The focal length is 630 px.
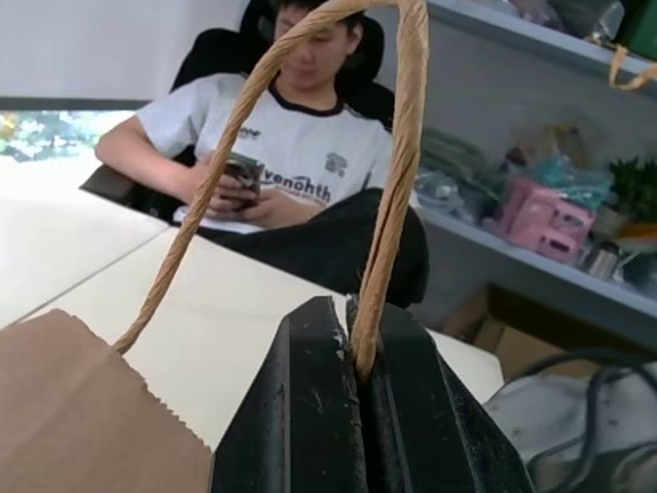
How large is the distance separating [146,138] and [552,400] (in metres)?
1.018

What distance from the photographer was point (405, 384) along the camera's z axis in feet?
0.226

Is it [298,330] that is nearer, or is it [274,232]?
[298,330]

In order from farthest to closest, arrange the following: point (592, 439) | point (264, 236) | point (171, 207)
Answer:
point (171, 207) → point (264, 236) → point (592, 439)

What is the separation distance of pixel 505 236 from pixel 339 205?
73.0 centimetres

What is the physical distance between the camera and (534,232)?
1.423 m

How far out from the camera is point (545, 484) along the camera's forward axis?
0.994 feet

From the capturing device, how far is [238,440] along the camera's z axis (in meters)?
0.064

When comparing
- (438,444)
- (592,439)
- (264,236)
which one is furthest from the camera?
(264,236)

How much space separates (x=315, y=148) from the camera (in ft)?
3.765

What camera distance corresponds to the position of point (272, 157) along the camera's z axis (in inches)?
44.00

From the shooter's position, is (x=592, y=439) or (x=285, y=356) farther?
(x=592, y=439)

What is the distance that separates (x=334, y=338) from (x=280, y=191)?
3.340ft

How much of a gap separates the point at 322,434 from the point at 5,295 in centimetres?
46.5

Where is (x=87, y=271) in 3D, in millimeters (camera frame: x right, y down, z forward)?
(-214, 22, 542)

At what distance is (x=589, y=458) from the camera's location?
29.9 centimetres

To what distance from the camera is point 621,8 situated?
54.08 inches

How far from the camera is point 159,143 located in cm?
117.7

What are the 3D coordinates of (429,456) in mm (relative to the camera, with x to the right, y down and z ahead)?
(10, 20, 61)

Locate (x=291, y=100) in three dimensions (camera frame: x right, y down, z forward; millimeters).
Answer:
(-69, -268, 1170)

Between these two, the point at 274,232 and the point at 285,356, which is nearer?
the point at 285,356

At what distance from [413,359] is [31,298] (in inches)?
18.19

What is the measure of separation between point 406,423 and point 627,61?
1.421m
